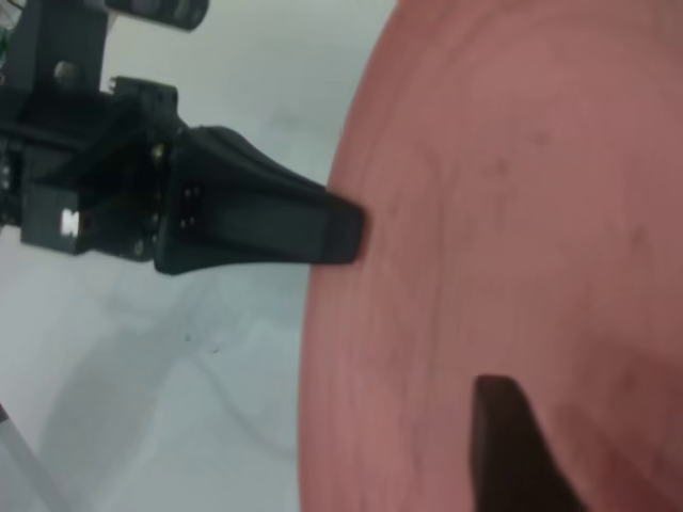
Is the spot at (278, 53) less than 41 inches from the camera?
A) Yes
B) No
A) Yes
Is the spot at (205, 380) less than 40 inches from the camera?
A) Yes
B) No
A) Yes
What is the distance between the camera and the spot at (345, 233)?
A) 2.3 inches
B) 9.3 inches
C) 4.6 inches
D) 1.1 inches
B) 9.3 inches
